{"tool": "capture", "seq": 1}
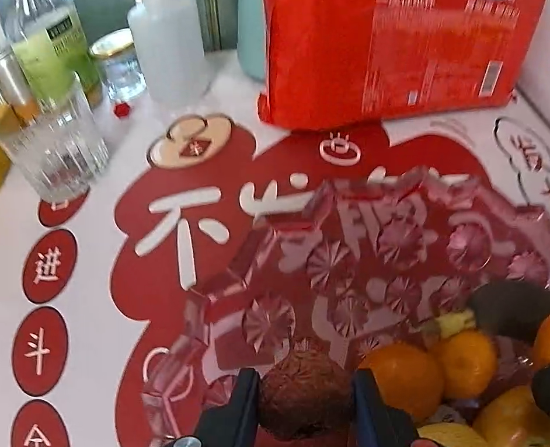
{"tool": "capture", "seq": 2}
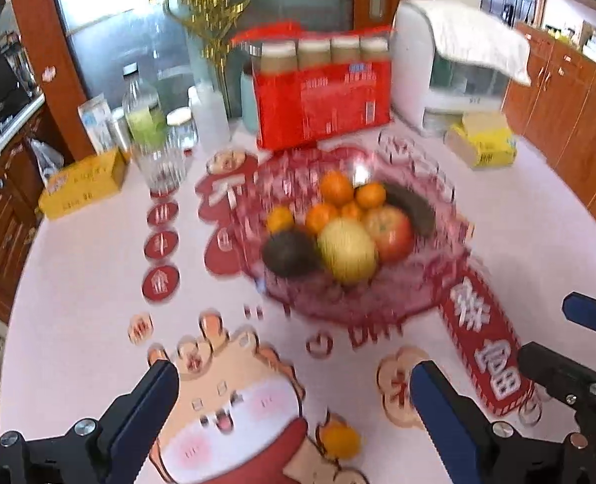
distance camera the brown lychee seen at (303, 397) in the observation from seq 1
9 centimeters.

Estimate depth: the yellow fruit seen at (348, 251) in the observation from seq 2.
32 centimeters.

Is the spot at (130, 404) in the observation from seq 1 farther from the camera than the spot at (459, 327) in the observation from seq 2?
No.

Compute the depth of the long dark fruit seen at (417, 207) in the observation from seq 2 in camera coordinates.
35 centimeters.

